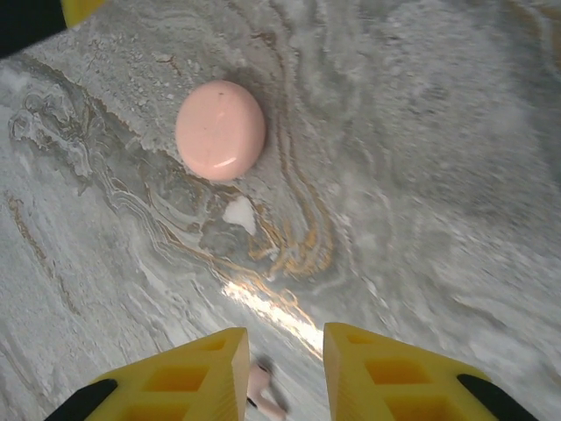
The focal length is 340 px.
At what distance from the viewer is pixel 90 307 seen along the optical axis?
24.7 centimetres

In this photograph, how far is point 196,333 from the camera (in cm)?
20.6

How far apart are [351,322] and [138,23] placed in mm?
212

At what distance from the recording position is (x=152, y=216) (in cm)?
21.4

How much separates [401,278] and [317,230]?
0.146 ft

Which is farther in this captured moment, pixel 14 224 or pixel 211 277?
pixel 14 224

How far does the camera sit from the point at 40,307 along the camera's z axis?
0.27 metres

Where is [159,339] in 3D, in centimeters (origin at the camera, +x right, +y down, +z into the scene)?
(-7.9, 8.4, 22.0)

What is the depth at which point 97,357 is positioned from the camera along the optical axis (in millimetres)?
248

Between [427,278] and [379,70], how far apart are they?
0.09 metres

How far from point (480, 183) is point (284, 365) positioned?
0.13m

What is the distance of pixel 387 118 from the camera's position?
0.492 feet

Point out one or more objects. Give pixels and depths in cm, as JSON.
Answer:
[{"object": "charging case", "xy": [220, 131], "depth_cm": 16.2}]

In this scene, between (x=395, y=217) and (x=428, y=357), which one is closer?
(x=428, y=357)

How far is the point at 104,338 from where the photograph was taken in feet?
0.80

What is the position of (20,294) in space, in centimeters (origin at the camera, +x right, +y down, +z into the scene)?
(-22.0, 7.1, 28.5)

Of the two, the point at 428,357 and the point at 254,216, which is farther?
the point at 254,216

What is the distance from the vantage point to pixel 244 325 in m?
0.19
